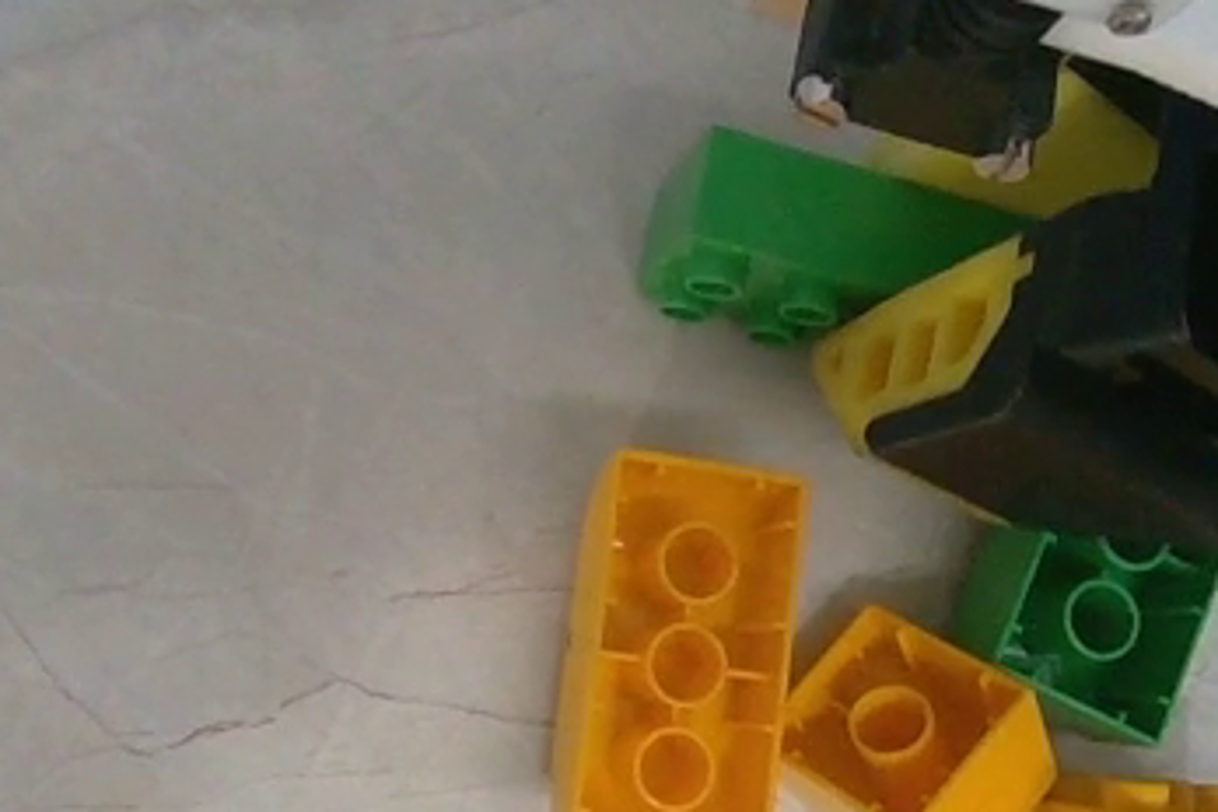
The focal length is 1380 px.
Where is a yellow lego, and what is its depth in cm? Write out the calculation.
Pixel: (684, 596)
Edges: (568, 652), (784, 676)
Span in pixels = sqrt((784 - 568)^2 + (676 - 652)^2) = 217 px
True span ≈ 3.4 cm
Distance = focal length * true span / span in pixels = 1380 * 3.4 / 217 = 21.6 cm
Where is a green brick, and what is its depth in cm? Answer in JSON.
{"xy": [778, 239], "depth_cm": 21.3}
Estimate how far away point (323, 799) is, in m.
0.224
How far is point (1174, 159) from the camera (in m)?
0.153
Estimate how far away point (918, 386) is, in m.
0.191
